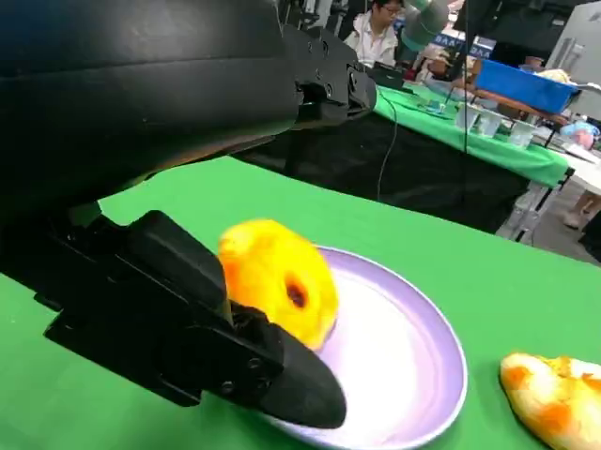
The depth of point (518, 45) is 2065 millimetres.
From the viewpoint of this photo, the plate at pixel (422, 374) is 272 millimetres away.
Looking through the camera, point (473, 14) is about 2113 millimetres away.
The distance separating point (473, 14) and the plate at pixel (422, 374) is roughly 2444 millimetres.
